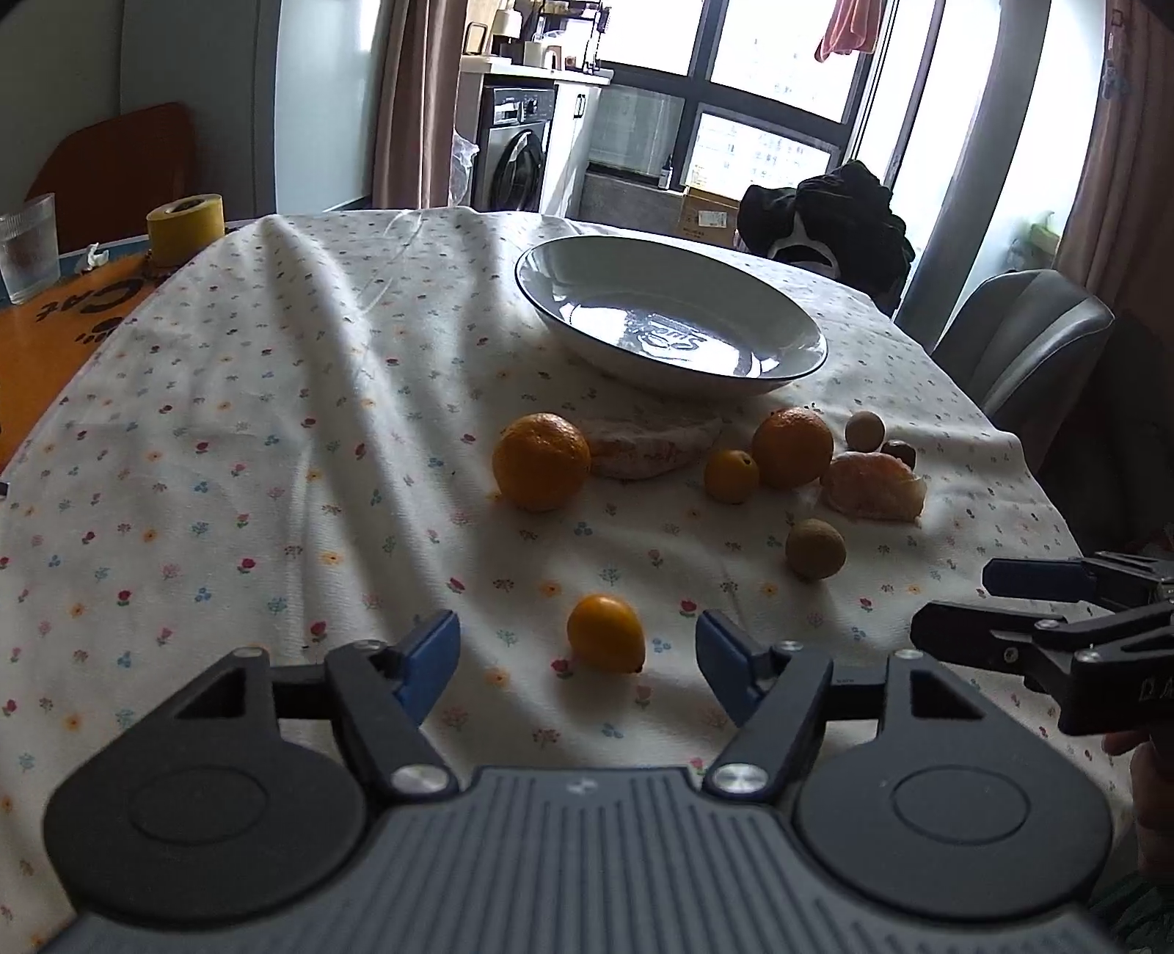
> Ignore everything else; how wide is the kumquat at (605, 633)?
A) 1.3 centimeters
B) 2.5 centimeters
B
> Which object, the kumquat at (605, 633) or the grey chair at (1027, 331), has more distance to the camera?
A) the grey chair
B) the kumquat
A
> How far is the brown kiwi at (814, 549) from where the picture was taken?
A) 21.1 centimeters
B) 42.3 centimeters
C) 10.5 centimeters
A
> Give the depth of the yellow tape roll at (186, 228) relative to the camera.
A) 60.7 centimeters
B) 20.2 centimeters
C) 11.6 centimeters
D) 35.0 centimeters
D
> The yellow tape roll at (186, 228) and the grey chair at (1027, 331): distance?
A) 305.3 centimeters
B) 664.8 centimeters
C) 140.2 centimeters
C
